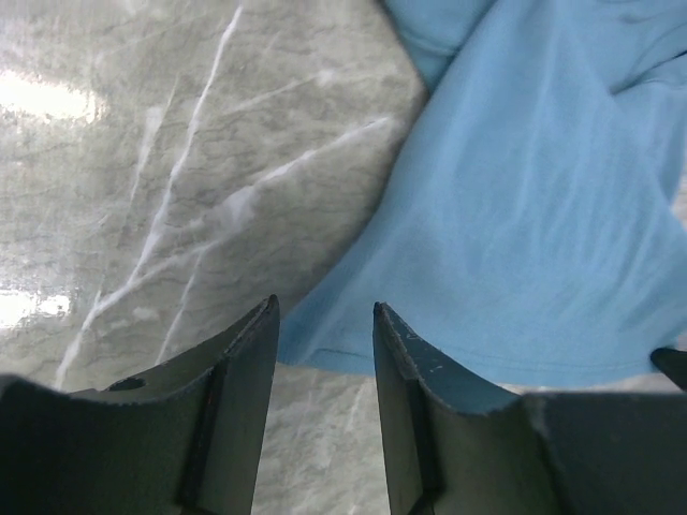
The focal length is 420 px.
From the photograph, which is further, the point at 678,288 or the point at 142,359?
the point at 678,288

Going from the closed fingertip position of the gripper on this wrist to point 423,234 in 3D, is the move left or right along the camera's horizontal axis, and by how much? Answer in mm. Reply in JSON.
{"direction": "right", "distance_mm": 43}

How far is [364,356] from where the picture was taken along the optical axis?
211mm

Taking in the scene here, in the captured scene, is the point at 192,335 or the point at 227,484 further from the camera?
the point at 192,335

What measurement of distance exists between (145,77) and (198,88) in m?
0.02

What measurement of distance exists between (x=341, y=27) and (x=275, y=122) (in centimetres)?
5.1

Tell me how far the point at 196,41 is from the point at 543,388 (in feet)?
0.96

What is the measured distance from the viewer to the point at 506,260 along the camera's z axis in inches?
8.97

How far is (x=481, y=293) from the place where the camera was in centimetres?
22.6

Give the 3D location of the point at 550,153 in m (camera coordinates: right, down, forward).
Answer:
(0.112, -0.057, 0.224)

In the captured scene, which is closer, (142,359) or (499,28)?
(142,359)

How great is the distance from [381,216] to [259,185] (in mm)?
53

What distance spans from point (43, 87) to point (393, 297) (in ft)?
0.51

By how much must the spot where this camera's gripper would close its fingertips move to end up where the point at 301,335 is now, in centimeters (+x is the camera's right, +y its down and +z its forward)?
(-1.2, 1.5, 3.2)

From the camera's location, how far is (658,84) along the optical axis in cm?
27.5

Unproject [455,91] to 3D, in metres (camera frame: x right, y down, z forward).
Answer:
(0.050, -0.074, 0.184)

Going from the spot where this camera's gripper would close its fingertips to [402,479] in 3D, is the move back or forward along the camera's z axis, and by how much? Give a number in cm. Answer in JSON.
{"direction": "back", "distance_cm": 7.0}

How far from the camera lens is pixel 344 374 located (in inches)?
8.41

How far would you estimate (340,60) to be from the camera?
181 millimetres

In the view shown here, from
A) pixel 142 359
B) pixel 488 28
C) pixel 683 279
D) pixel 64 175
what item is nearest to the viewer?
pixel 64 175

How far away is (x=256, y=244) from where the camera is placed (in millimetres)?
178

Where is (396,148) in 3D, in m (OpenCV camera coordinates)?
(0.026, -0.054, 0.203)

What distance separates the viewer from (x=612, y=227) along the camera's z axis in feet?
0.87

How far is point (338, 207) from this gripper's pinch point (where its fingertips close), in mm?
61

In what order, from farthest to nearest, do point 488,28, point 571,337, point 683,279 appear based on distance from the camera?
point 683,279 → point 571,337 → point 488,28

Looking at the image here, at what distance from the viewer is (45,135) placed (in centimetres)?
13.6

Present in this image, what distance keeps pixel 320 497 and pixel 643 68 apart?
34.4cm
